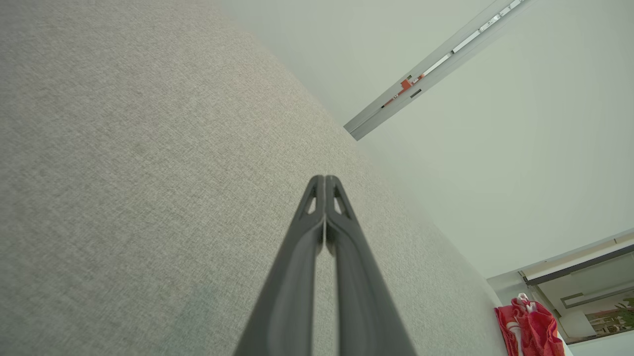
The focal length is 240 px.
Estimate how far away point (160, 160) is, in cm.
17.1
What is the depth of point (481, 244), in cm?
101.0
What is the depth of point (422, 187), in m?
0.901
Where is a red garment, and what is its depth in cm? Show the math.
Position in the image: (527, 322)
Endpoints: (504, 337), (555, 320)
Span in the image = √((555 - 504)² + (337 - 320)²) = 54 px
Real span ≈ 9.7 cm
Depth = focal length × real span / span in the image = 240 × 9.7 / 54 = 43.1 cm
